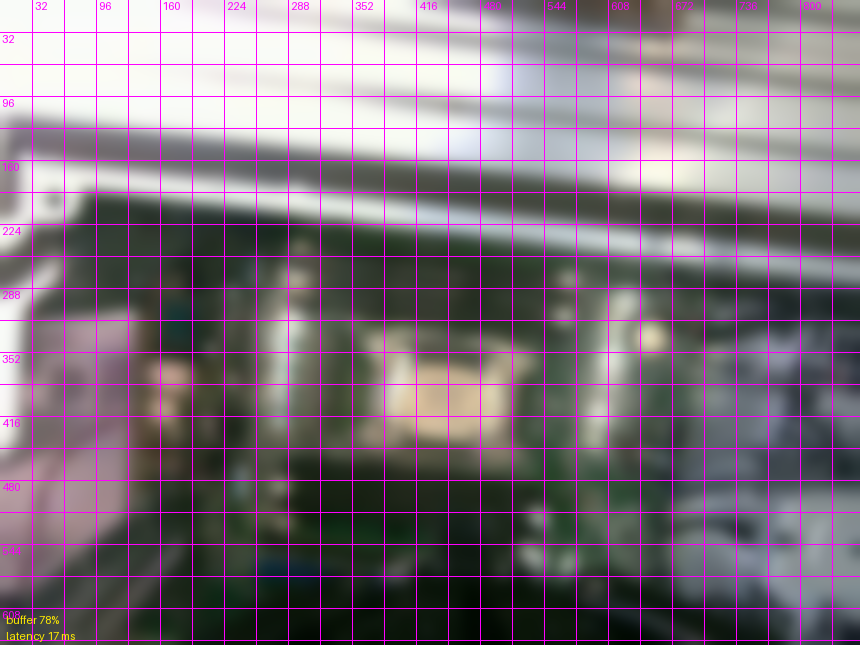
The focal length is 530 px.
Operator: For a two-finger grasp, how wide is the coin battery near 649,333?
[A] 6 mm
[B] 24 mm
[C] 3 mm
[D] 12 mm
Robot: B
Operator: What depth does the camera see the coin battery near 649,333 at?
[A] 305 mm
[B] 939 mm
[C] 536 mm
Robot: A
